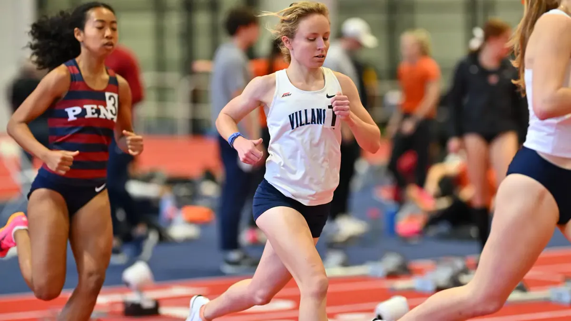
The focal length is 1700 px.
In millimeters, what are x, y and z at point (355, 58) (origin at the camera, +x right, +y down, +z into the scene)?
(809, -1173, 19641)

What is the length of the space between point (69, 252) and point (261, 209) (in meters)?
8.73

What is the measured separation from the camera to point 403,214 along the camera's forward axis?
71.5 feet

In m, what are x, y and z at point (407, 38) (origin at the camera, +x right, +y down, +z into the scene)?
(1.63, -1.63, 22.73)

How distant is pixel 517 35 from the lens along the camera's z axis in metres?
8.38

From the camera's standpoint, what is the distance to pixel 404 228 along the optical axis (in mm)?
20172

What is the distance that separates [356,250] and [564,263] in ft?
8.40

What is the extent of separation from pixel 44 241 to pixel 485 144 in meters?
5.79

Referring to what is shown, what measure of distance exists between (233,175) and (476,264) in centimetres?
249

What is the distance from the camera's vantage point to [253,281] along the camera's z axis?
934 centimetres

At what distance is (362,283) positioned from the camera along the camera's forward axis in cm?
1502

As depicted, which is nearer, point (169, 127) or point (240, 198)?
point (240, 198)

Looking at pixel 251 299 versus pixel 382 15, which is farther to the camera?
pixel 382 15

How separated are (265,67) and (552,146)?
35.2 feet

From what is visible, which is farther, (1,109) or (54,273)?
(1,109)

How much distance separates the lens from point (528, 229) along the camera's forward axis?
7.72m

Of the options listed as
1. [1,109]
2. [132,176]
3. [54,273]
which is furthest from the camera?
[1,109]

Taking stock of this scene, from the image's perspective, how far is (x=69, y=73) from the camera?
10.2m

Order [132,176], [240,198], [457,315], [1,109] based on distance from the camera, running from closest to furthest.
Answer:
1. [457,315]
2. [240,198]
3. [132,176]
4. [1,109]

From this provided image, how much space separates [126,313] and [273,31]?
3.89 meters

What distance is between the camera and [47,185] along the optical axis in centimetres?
1012

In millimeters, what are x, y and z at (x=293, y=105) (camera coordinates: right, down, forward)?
(41, -291, 8977)

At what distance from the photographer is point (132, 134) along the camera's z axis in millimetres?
10687
